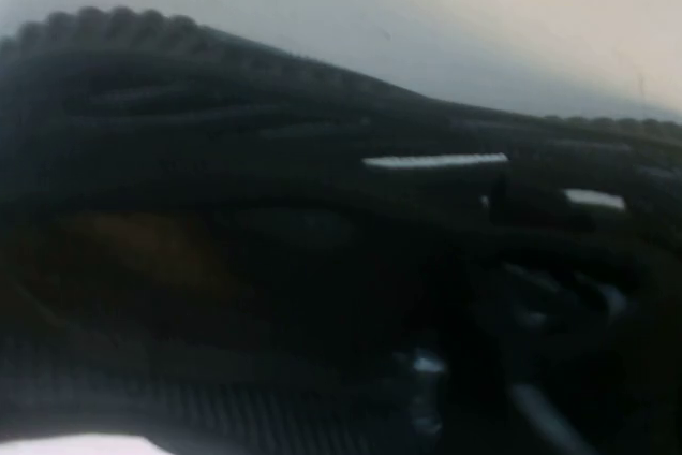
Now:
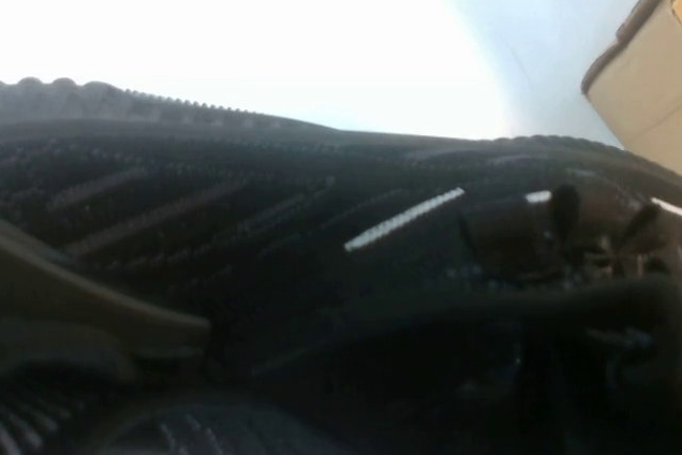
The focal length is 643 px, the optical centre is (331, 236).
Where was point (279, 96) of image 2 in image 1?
out of view
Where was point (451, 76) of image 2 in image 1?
out of view
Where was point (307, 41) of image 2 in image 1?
out of view
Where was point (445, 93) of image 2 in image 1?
out of view
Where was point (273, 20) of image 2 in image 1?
out of view
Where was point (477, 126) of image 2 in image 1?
out of view
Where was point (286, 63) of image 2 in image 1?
out of view
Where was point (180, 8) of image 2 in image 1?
out of view
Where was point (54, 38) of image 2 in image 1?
out of view
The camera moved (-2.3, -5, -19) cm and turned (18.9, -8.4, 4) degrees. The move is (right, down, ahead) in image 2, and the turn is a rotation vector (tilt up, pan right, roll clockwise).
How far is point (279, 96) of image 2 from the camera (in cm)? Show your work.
Match in image 1: out of view, so can't triangulate
Depth by eye ≈ 37.9 cm
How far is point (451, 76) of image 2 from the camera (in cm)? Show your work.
Match in image 1: out of view, so can't triangulate
Depth by eye ≈ 36.1 cm
